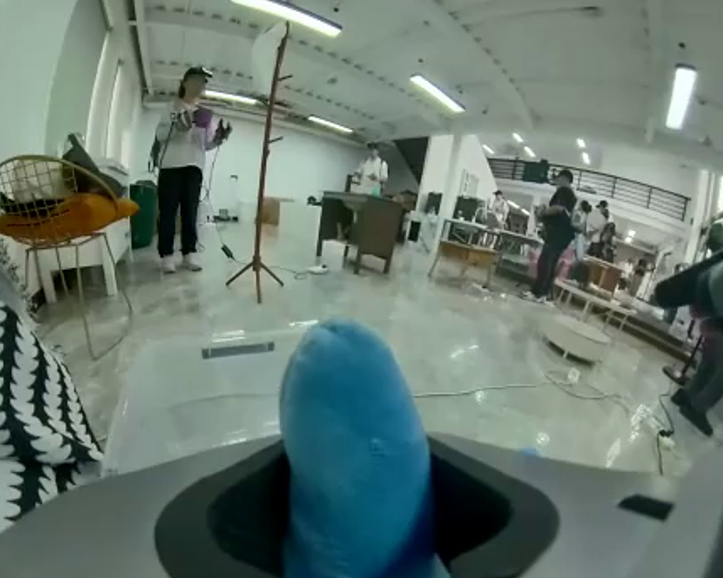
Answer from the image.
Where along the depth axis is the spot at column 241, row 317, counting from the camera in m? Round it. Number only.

1.2

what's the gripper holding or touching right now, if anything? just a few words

a soft blue rounded object

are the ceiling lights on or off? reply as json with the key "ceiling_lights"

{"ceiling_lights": "on"}

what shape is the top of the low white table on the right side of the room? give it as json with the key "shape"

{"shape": "round"}

